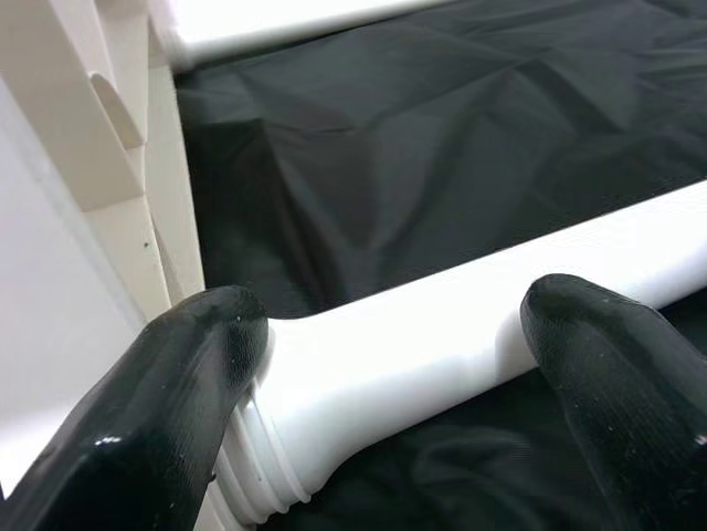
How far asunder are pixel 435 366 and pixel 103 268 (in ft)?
0.244

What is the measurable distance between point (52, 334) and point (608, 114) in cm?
29.9

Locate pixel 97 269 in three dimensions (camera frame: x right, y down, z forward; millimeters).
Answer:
(-46, 1, 78)

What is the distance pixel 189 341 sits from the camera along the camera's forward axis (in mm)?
68

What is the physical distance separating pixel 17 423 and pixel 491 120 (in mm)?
277

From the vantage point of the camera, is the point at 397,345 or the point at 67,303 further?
the point at 397,345

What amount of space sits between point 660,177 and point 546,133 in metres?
0.070

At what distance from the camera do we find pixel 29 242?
0.071 m

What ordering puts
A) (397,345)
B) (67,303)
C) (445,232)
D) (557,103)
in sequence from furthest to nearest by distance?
(557,103)
(445,232)
(397,345)
(67,303)

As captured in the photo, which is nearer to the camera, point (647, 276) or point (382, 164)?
point (647, 276)

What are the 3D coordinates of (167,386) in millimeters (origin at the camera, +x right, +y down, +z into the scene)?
(-26, 17, 62)

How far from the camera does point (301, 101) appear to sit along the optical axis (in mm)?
344

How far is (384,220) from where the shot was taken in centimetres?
21.7

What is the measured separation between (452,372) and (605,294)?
0.041m

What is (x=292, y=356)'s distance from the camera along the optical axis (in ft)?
0.338

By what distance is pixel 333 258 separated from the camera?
203 millimetres

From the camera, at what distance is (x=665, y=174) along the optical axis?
213mm

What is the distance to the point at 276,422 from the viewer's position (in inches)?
3.80

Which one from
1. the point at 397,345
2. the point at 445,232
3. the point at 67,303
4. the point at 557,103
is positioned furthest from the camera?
the point at 557,103

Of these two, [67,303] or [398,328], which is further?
[398,328]

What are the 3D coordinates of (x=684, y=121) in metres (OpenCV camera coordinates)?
(0.182, -0.080, 0.249)

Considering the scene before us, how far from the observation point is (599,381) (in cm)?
7.3
